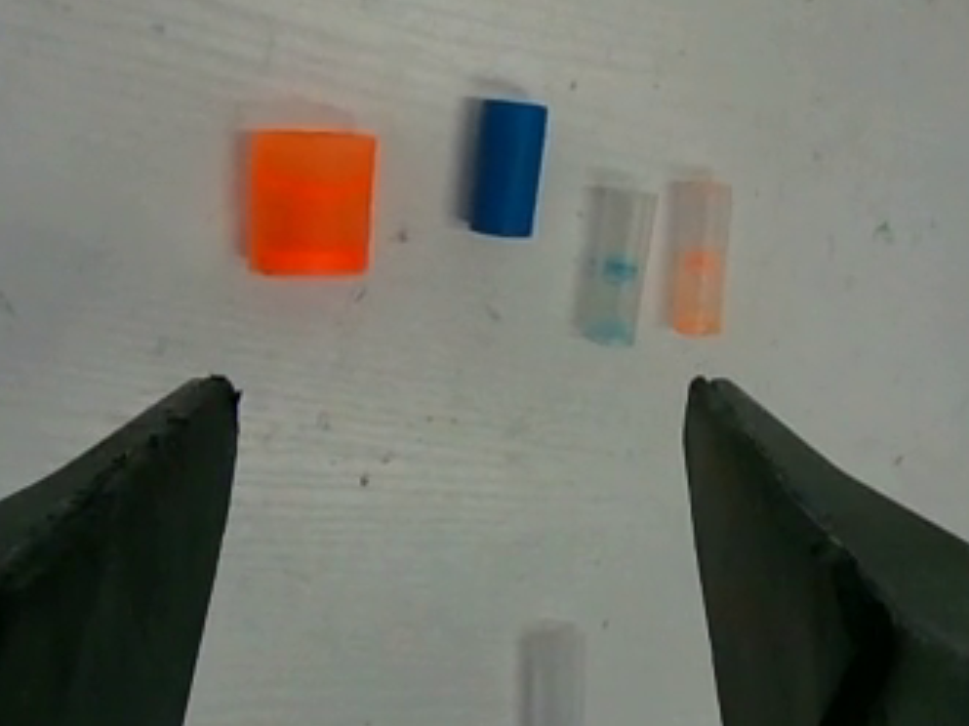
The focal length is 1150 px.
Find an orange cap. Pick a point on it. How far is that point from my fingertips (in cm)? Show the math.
Where the fingertips would meet: at (476, 403), depth ≈ 14.8 cm
Orange cap: at (308, 177), depth ≈ 24.4 cm
Forward = object depth - fingertip depth = 24.4 - 14.8 = 9.6 cm
Right of the fingertips ≈ -4.1 cm
Down from the fingertips ≈ -3.2 cm
Distance = √(forward² + right² + down²) = √(9.6² + (-4.1)² + (-3.2)²) = 10.9 cm
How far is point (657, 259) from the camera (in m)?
0.293
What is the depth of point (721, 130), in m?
0.296
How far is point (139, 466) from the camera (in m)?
0.113
